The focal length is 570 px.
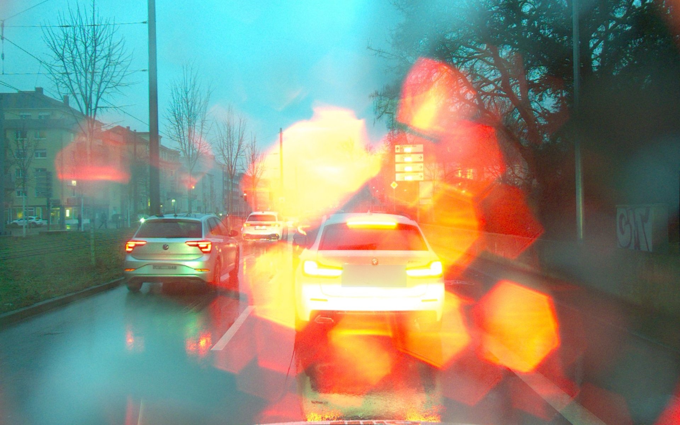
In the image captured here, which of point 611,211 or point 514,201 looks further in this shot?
point 514,201

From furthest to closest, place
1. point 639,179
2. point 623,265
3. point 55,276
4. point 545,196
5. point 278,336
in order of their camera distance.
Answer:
point 545,196
point 639,179
point 55,276
point 623,265
point 278,336

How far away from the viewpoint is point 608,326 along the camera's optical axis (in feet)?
25.6

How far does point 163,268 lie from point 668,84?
858 cm

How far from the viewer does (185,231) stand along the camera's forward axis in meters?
10.3

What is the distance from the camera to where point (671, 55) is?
8.42 metres

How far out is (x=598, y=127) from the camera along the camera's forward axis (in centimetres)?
1393

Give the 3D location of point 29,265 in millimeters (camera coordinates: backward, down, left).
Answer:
(-15782, 1487, 8722)

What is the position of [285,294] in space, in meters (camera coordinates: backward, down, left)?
(-6.23, 0.88, 0.66)

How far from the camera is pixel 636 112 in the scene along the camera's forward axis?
932cm

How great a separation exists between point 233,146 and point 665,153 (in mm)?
27864

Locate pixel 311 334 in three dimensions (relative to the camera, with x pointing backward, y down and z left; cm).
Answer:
(-623, 130, 37)

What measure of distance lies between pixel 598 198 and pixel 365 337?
9707 mm

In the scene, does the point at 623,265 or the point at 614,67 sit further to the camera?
the point at 614,67

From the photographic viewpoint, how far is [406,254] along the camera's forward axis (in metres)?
6.37

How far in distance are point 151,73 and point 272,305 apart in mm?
14856

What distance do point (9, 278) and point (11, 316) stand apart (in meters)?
5.74

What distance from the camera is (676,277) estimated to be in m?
7.87

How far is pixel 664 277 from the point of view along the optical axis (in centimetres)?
812

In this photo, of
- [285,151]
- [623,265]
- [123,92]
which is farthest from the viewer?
[285,151]

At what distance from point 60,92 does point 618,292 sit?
40.5 ft

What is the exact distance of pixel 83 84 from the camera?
13781 millimetres

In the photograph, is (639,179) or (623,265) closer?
(623,265)
